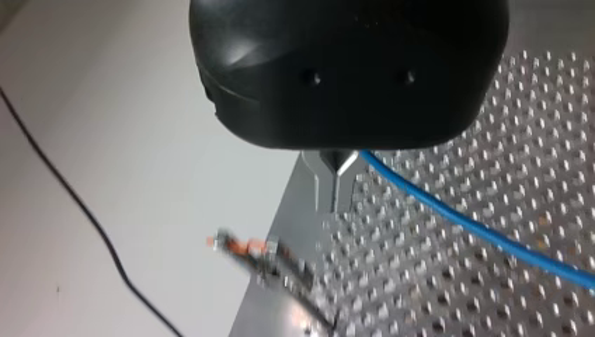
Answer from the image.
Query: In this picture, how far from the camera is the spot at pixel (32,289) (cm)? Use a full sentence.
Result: Looking through the camera, the spot at pixel (32,289) is about 43.1cm away.
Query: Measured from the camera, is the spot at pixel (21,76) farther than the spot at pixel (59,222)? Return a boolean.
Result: true
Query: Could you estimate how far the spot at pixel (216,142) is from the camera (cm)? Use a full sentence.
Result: The spot at pixel (216,142) has a depth from the camera of 49.1cm.
